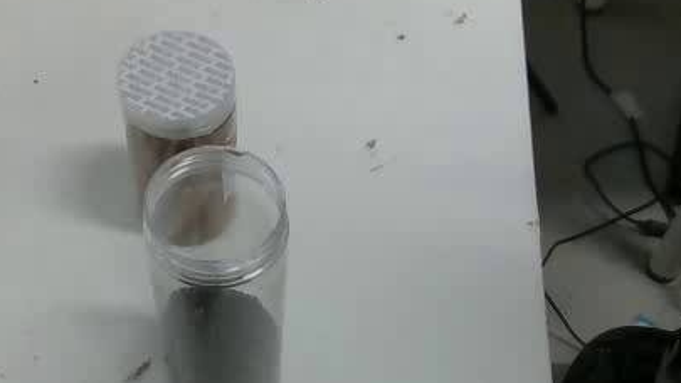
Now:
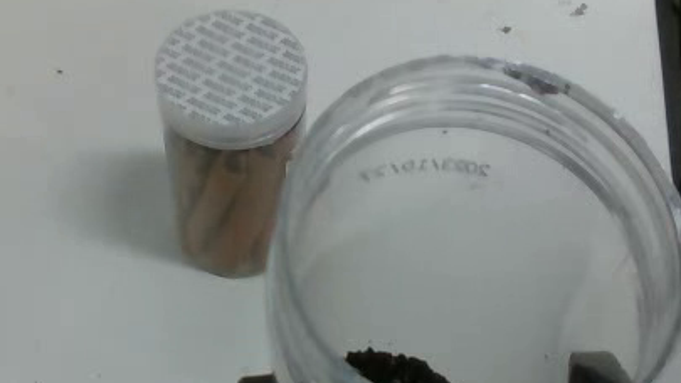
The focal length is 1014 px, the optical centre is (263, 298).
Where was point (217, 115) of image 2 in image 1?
[167, 112]
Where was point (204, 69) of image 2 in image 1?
[155, 77]
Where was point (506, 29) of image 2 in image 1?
[402, 36]
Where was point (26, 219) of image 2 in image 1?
[14, 203]
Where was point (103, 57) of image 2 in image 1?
[71, 69]
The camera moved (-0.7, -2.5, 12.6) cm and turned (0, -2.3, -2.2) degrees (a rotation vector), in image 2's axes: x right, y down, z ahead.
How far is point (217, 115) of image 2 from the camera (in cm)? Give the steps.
In image 1: (167, 112)
Lens distortion: small
Without the rotation = (167, 112) rotated by (0, 2.3, 2.2) degrees = (215, 110)
Parallax in y = 110 - 115 = -5 px, too small to triangulate
Estimated depth ≈ 40.7 cm
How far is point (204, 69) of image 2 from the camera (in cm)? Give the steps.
In image 1: (155, 77)
Lens distortion: small
Without the rotation = (155, 77) rotated by (0, 2.3, 2.2) degrees = (205, 75)
Parallax in y = 75 - 69 = 6 px, too small to triangulate
Estimated depth ≈ 41.8 cm
